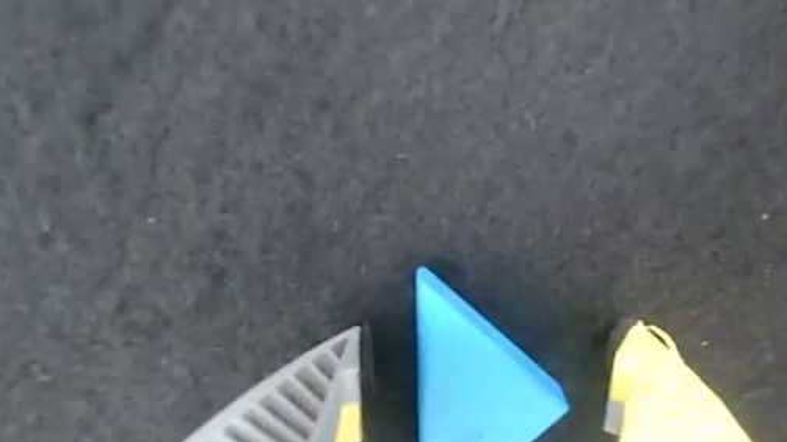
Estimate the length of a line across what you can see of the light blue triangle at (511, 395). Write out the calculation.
Real span ≈ 2.3 cm
Endpoints: (418, 397), (563, 394)
Apparent span = √((563 − 418)² + (397 − 394)²) = 145 px
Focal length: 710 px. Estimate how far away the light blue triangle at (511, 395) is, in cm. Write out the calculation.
Depth = focal length × real span / apparent span = 710 × 2.3 / 145 = 11.3 cm
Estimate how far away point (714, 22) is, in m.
0.098
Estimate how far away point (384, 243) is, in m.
0.107
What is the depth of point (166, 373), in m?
0.113
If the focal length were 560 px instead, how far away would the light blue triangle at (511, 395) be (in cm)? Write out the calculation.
Depth = focal length × real span / apparent span = 560 × 2.3 / 145 = 8.9 cm
